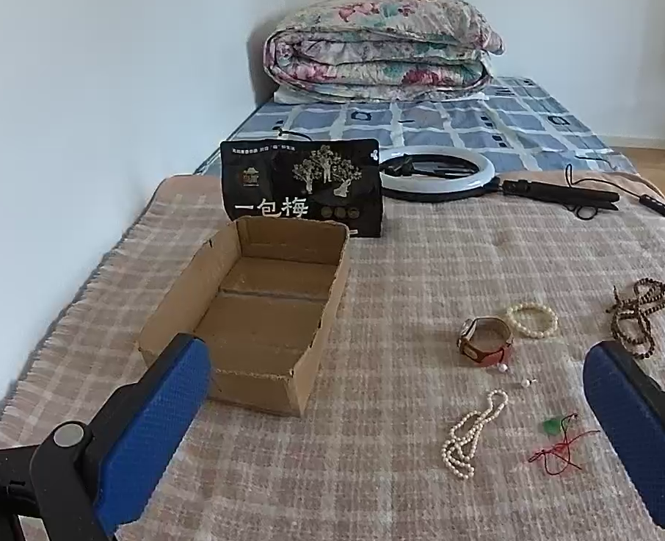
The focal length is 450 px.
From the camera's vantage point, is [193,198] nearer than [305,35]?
Yes

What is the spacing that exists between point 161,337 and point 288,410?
154 mm

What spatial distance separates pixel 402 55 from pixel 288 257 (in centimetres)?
92.7

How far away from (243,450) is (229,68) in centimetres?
103.6

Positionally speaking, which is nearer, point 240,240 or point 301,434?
point 301,434

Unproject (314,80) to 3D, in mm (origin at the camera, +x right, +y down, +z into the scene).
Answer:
(-64, -568, 1283)

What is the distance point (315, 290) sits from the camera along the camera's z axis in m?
0.551

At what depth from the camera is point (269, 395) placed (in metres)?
0.384

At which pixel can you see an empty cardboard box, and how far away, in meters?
[259, 322], 0.513 meters

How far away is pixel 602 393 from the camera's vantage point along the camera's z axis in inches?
3.68

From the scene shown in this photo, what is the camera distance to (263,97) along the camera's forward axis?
1.445m

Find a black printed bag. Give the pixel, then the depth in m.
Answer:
(302, 195), 0.638 m

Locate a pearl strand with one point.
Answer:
(473, 434)

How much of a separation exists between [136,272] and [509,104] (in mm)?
1195

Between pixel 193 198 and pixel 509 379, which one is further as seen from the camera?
pixel 193 198

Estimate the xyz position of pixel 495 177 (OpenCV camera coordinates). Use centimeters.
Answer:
(28.7, -16.2, 75.3)

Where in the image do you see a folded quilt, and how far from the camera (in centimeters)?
[382, 51], 123.9 centimeters

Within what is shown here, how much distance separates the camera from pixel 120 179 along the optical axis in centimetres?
68.3

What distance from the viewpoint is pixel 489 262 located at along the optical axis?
57.9cm

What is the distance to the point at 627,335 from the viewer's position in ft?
1.416

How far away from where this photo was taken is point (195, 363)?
4.37 inches
